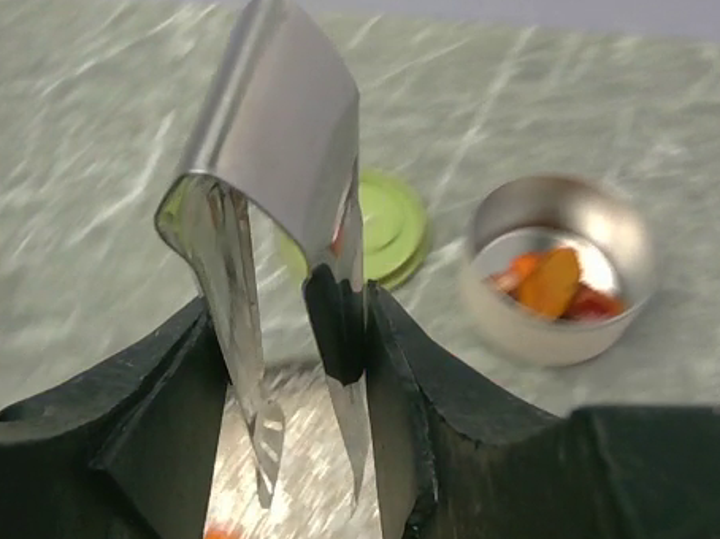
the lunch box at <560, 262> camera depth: 16.2 inches
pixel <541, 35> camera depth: 23.3 inches
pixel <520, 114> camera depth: 21.2 inches
